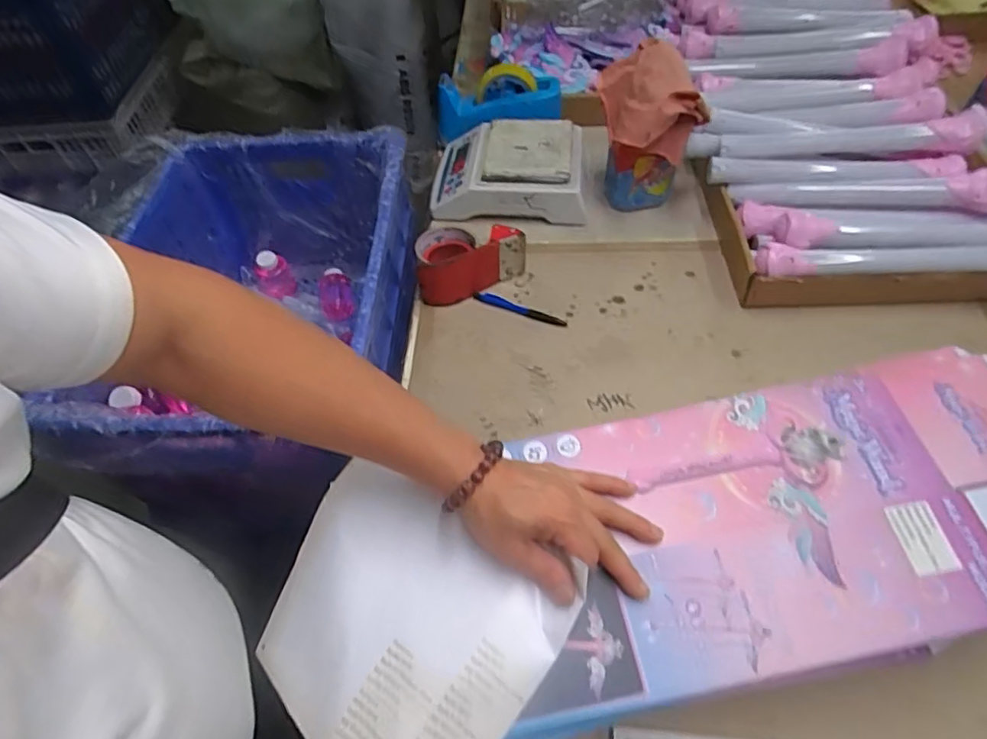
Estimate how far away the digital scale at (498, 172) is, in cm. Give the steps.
Opposite edges: (433, 180), (581, 180)
Real span ≈ 22.3 cm
Span in the image = 581 - 433 = 148 px
Focal length ≈ 580 px
Distance = focal length · real span / span in the image = 580 · 22.3 / 148 = 87.4 cm
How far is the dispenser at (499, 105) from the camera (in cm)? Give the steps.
Opposite edges: (437, 110), (561, 109)
Real span ≈ 19.5 cm
Span in the image = √((561 - 437)² + (110 - 109)²) = 124 px
Distance = focal length · real span / span in the image = 580 · 19.5 / 124 = 91.2 cm
